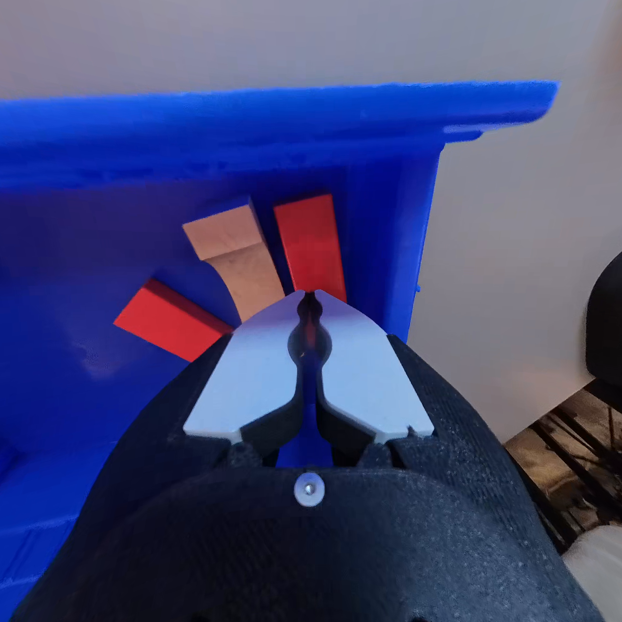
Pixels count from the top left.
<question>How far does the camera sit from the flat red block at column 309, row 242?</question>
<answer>The camera is 134 mm from the flat red block at column 309, row 242.</answer>
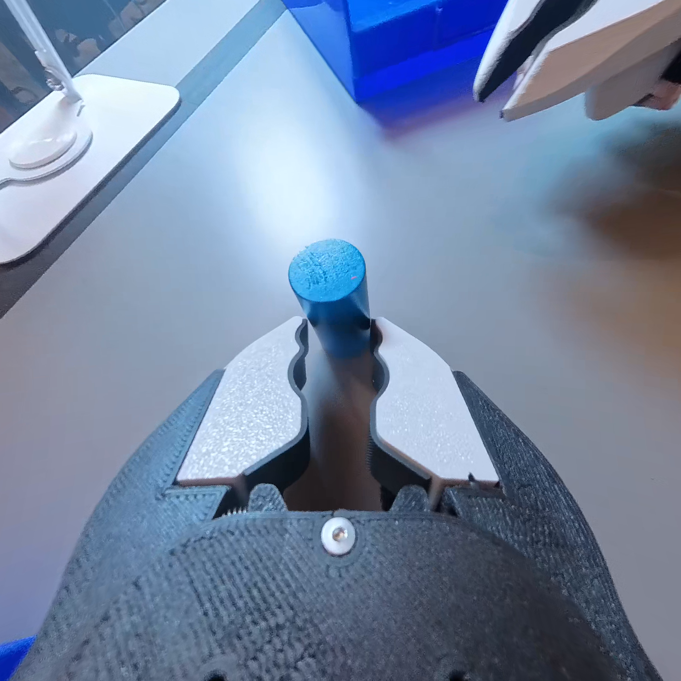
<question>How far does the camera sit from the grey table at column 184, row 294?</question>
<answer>The camera is 188 mm from the grey table at column 184, row 294.</answer>
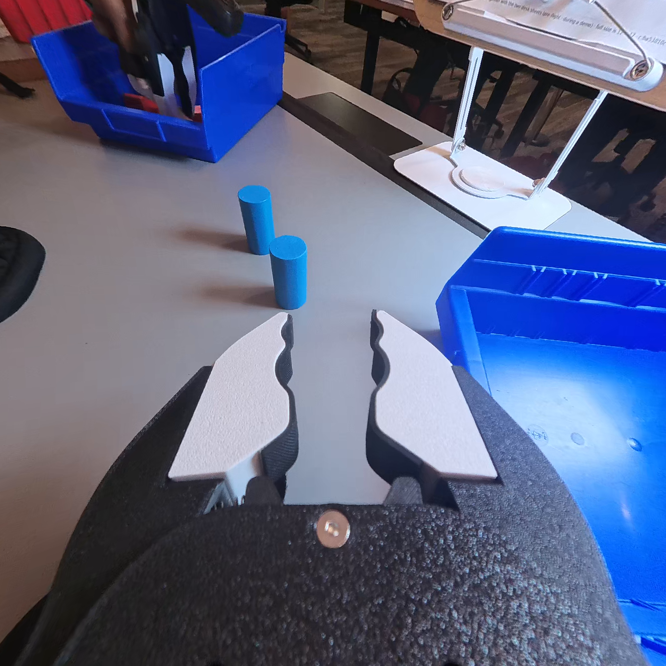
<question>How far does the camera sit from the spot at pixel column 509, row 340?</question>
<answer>The camera is 262 mm from the spot at pixel column 509, row 340.</answer>
